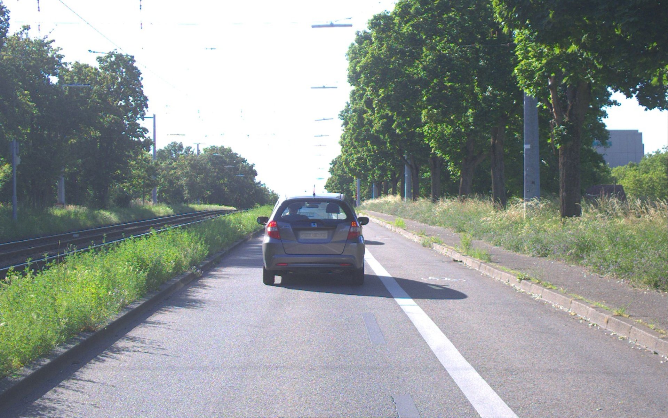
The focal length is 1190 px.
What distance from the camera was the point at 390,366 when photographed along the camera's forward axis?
10.5 meters

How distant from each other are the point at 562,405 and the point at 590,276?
11.2 metres

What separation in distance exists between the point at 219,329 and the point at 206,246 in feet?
34.0

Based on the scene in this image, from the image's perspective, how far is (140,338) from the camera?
1235cm

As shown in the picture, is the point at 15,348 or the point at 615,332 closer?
the point at 15,348

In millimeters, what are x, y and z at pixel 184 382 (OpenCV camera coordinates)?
(-1169, 1408, 9486)

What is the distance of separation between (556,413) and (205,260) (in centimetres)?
1430

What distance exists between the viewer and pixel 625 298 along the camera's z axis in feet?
52.3

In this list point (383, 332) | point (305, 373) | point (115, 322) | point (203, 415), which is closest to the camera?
point (203, 415)

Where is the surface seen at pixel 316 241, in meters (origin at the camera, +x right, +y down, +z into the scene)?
(-0.23, 0.56, 18.40)

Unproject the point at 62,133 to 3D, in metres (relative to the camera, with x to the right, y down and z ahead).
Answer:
(-18.05, -4.75, 79.83)

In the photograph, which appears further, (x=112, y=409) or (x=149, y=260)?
(x=149, y=260)

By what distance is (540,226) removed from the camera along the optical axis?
29.2 metres

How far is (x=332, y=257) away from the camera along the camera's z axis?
18393mm

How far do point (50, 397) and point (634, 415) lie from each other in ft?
13.9

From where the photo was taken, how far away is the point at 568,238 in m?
24.9

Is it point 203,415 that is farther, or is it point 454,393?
point 454,393

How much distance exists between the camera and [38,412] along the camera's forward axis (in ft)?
27.0

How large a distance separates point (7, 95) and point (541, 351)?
4709cm

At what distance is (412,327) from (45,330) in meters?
4.77

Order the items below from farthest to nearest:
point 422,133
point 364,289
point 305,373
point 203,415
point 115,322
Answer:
point 422,133 > point 364,289 > point 115,322 > point 305,373 > point 203,415

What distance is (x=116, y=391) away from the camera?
363 inches

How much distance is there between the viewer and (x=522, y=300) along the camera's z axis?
17294 mm
